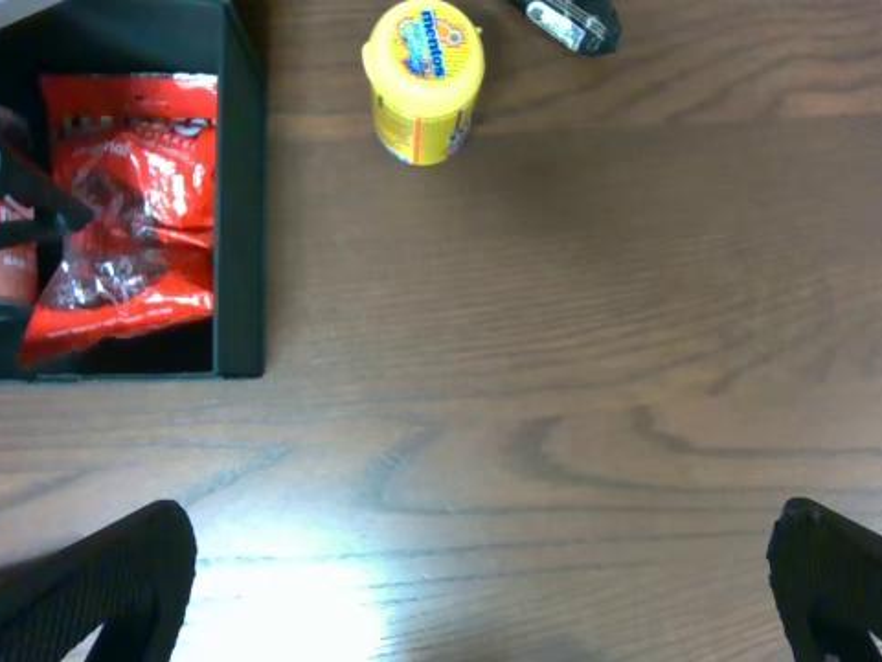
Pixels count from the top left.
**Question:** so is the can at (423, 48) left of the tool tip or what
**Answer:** yes

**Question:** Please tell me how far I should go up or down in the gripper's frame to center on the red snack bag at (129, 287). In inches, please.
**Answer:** The gripper should go 1.2 inches down.

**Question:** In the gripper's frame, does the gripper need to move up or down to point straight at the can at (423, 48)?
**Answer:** Move the gripper up.

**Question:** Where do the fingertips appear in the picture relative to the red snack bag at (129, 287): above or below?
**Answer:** In the picture, the fingertips are below the red snack bag at (129, 287).

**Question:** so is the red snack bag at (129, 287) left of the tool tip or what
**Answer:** yes

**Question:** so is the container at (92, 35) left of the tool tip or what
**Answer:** yes

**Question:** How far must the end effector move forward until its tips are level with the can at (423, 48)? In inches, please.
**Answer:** Approximately 9.3 inches.

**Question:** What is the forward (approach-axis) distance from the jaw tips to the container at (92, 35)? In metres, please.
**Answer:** Approx. 0.250 metres.

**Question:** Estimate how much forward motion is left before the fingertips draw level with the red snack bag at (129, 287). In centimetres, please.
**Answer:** 19.6 centimetres from the fingertips.

